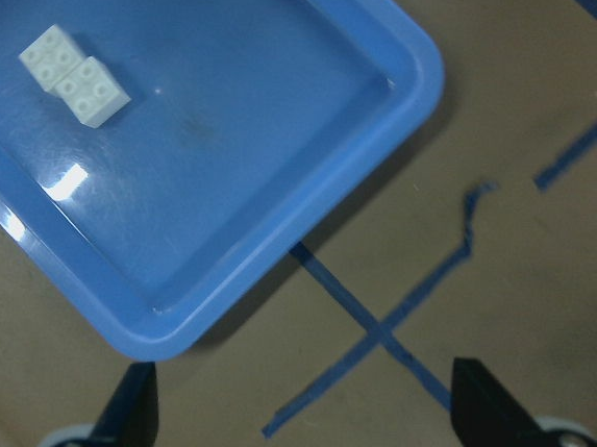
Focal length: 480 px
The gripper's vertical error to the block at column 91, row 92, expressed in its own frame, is 11 centimeters up.
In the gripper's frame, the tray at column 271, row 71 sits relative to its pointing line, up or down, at 13 centimeters up.
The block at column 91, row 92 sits 24 centimeters from the gripper's fingertips.
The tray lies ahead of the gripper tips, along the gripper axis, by 17 centimeters.
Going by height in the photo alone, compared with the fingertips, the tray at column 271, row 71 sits higher.
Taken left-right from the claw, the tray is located 1 centimeter left.
